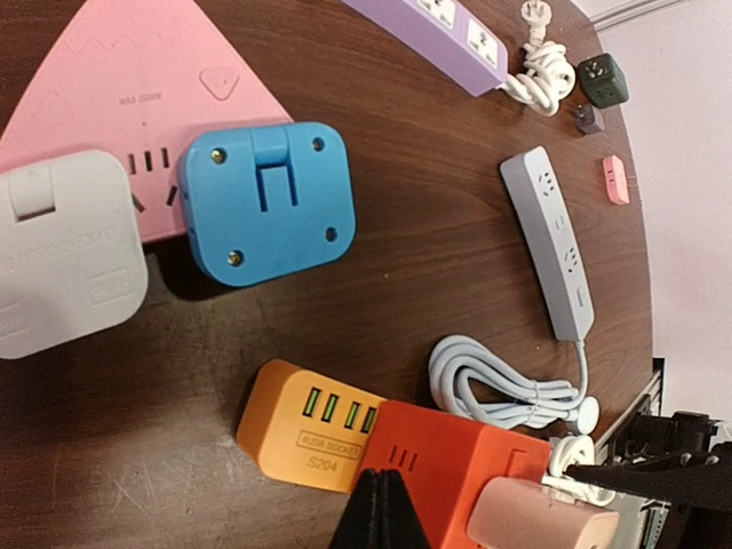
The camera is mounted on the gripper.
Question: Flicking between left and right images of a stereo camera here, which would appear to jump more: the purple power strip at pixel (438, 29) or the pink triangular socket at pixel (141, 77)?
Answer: The pink triangular socket.

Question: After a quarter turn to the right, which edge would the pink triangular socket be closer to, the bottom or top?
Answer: Top.

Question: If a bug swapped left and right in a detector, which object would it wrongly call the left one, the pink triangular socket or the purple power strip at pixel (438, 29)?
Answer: The purple power strip.

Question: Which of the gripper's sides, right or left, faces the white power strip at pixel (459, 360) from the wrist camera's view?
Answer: Right.

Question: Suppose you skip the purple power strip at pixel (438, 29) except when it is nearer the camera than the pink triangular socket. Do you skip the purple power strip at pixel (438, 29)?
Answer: Yes.

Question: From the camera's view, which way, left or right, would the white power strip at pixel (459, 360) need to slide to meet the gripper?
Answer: Left.

